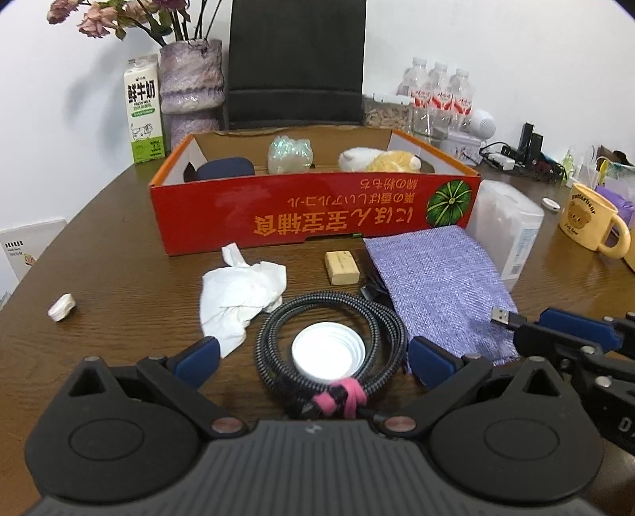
In order to be centred horizontally, the small white cap seen at [61, 307] would have to be shifted to the right.
Since the small white cap seen at [61, 307] won't move, the tan block seen at [342, 267] must go to the left in the image to meet it.
For the red cardboard box seen at [318, 217] to get to the small white cap seen at [61, 307], it must be dragged across the image to the left.
The translation of the crumpled tissue seen at [238, 293] that puts it where the red cardboard box seen at [318, 217] is, in camera coordinates, is 5.4 cm right, 6.2 cm up and 7.4 cm forward.
Vertical direction of the red cardboard box seen at [318, 217] from the small white cap seen at [61, 307] in the frame: up
